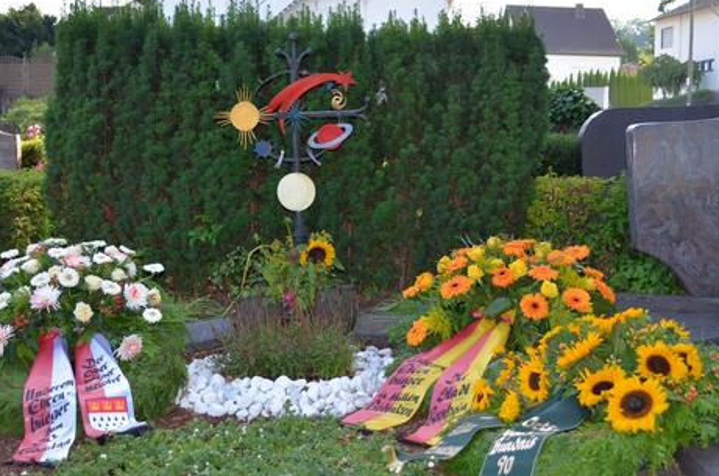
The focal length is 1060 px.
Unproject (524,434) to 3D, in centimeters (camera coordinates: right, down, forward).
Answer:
(69, 83, 450)

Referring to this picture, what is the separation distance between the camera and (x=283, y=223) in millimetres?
8444

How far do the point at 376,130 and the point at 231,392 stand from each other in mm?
3155

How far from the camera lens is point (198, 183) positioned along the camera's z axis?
27.5 feet

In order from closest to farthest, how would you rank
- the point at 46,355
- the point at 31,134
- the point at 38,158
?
the point at 46,355 → the point at 38,158 → the point at 31,134

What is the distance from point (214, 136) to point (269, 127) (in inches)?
17.1

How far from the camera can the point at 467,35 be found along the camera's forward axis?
8343 mm

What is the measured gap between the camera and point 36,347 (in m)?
5.57

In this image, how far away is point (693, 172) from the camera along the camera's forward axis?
783 cm

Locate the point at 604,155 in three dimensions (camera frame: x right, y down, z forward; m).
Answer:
(2.58, -0.87, 11.34)

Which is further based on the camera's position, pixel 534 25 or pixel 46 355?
pixel 534 25

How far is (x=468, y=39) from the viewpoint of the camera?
8.35 metres

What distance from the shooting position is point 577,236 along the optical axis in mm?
8417

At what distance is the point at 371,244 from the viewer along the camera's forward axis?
27.8 feet

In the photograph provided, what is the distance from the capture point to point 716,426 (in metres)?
4.42

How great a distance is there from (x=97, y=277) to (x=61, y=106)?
3191 millimetres

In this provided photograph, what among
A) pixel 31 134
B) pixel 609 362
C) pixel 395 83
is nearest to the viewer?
pixel 609 362

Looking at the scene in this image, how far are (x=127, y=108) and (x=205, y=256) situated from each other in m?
1.33

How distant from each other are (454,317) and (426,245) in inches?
94.4

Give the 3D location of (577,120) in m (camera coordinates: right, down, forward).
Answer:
(4.03, -2.16, 19.81)

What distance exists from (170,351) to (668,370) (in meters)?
2.71

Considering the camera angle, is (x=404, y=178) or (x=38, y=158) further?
(x=38, y=158)

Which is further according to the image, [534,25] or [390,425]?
[534,25]
